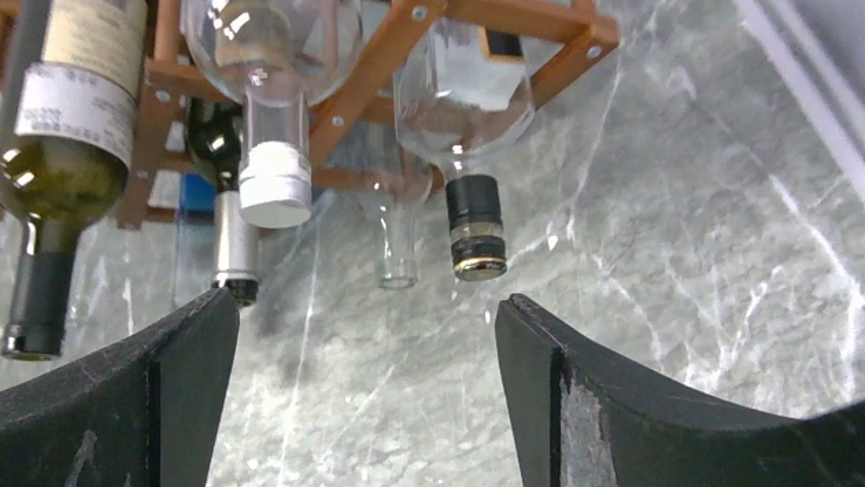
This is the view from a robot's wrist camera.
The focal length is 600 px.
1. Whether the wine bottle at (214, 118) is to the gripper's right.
No
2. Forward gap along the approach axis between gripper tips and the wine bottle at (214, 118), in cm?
22.1 cm
